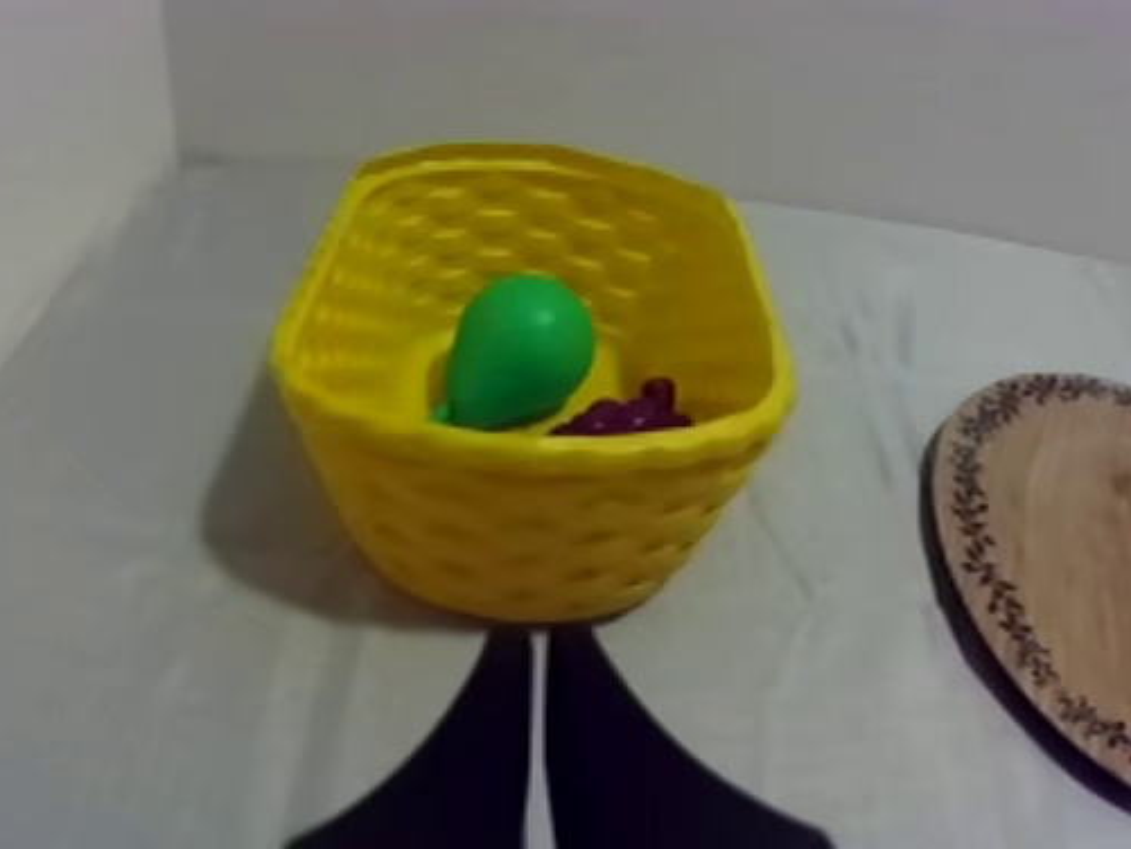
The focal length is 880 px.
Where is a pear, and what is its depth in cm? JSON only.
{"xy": [520, 351], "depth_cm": 40.1}
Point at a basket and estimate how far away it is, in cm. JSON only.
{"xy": [529, 531], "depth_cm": 29.2}
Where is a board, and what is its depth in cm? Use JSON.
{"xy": [1050, 522], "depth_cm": 38.5}
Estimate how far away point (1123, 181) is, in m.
0.596
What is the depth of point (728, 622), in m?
0.350
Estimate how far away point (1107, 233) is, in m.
0.623
